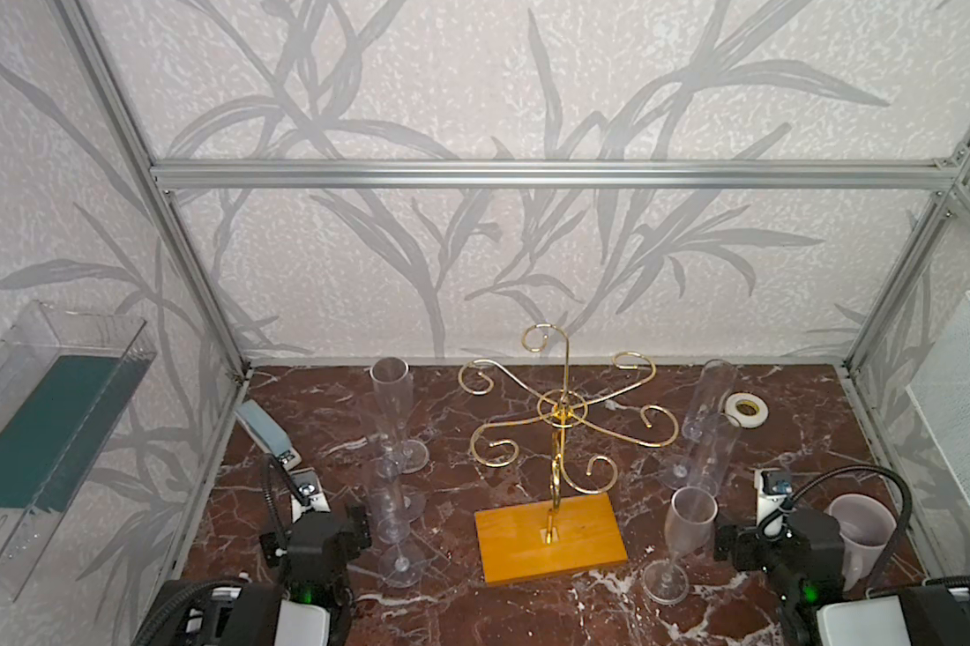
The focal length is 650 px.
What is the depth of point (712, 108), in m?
0.92
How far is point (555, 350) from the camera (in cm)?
125.9
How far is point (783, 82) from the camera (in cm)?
88.6
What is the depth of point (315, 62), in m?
0.86
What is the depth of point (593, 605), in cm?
93.3
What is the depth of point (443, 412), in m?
1.17
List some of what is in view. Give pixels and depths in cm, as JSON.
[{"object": "clear wine glass", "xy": [712, 423], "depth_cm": 102.2}, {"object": "clear wine glass", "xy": [710, 437], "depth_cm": 97.6}, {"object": "clear wine glass", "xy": [393, 502], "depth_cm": 84.0}, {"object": "gold wire wine glass rack", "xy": [491, 449], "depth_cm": 110.8}, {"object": "yellow wooden rack base", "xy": [517, 543], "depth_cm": 97.7}, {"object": "white tape roll", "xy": [755, 421], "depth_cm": 115.1}]
